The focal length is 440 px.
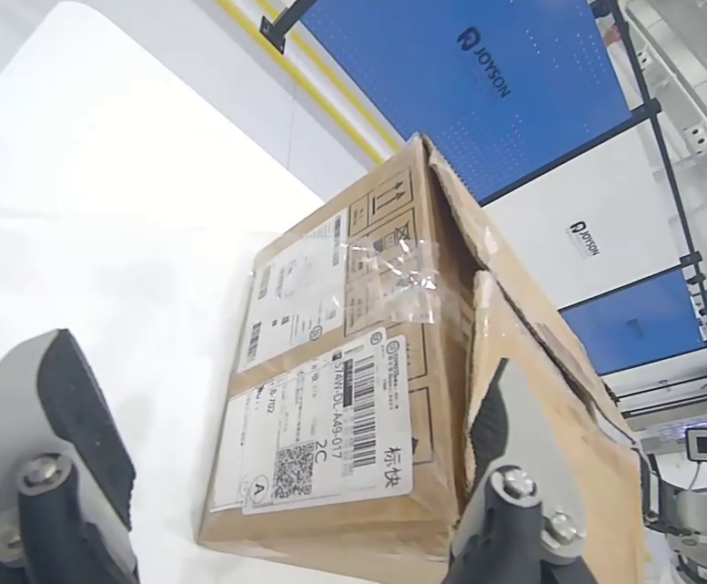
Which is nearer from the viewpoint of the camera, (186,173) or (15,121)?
(15,121)

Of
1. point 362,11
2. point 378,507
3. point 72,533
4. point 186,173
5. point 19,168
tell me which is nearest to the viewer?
point 72,533

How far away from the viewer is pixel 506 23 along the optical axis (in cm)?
197.1

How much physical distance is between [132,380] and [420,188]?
0.201 meters

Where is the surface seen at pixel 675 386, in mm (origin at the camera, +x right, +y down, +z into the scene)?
(3151, 935, 4503)

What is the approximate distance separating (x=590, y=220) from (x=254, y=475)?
3.055 m

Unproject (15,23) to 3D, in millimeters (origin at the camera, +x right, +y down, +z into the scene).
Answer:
(-820, -664, 988)

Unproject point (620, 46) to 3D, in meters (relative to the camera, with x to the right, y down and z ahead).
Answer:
(1.209, -1.120, 2.200)

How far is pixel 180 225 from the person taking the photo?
0.324 metres

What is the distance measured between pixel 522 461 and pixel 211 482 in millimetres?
211

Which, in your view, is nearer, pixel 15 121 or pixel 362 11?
pixel 15 121

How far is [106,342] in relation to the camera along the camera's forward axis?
0.238 meters

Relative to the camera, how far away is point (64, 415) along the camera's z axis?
7.9cm

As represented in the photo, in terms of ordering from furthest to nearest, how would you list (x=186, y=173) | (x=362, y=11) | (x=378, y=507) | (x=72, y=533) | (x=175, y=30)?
(x=362, y=11), (x=175, y=30), (x=186, y=173), (x=378, y=507), (x=72, y=533)

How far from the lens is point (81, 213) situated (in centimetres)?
25.8

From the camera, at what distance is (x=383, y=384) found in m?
0.203

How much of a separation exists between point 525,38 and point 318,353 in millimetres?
2212

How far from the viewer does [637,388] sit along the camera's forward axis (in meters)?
4.598

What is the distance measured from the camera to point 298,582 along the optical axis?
27.3 centimetres

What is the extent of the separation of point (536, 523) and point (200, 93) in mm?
1659

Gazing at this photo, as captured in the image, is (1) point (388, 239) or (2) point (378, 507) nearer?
(2) point (378, 507)

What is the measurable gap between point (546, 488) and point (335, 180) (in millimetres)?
1965

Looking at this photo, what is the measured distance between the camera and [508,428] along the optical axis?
103 millimetres
